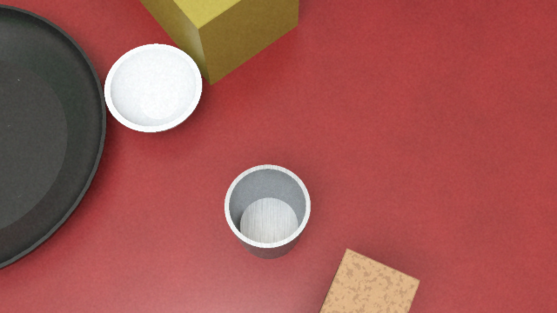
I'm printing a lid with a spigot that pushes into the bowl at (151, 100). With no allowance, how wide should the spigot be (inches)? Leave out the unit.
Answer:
3
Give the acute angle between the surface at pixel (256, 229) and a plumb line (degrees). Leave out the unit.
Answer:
90
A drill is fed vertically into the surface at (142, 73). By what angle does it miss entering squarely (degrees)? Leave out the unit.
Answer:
51
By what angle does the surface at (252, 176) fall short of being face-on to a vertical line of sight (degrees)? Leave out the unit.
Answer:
86
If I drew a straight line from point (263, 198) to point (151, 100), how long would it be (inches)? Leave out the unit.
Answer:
5
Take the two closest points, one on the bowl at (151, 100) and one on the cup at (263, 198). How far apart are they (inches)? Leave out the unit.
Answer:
3
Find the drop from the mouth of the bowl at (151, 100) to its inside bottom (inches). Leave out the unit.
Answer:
1
